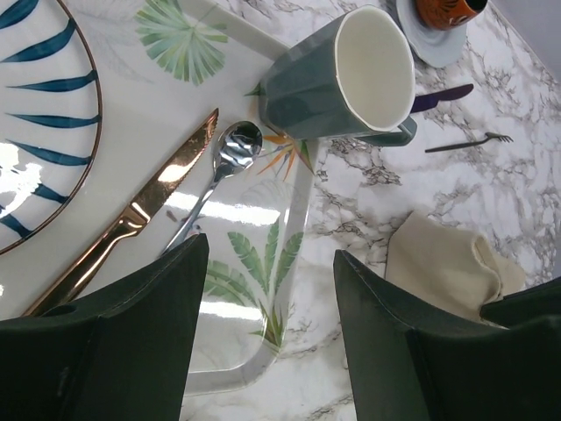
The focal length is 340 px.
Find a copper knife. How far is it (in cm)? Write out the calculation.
Location: (135, 217)
Edge pixels: (121, 213), (140, 231)
Size in pixels = √((140 - 121)² + (231 - 213)²) = 26 px
Physical size ≈ 1.9 cm
Distance from the camera = focal length · physical size / size in pixels = 340 · 1.9 / 26 = 24.8 cm
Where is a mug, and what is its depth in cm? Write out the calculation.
Location: (302, 101)
Edge pixels: (265, 75), (414, 75)
Size in pixels = 414 - 265 = 149 px
Physical size ≈ 11.5 cm
Distance from the camera = focal length · physical size / size in pixels = 340 · 11.5 / 149 = 26.2 cm
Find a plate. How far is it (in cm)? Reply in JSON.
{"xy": [49, 89], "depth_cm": 21.1}
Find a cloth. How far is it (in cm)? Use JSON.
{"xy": [449, 267], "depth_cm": 35.7}
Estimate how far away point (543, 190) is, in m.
0.682
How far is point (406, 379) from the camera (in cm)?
6.2
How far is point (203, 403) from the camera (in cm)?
30.0
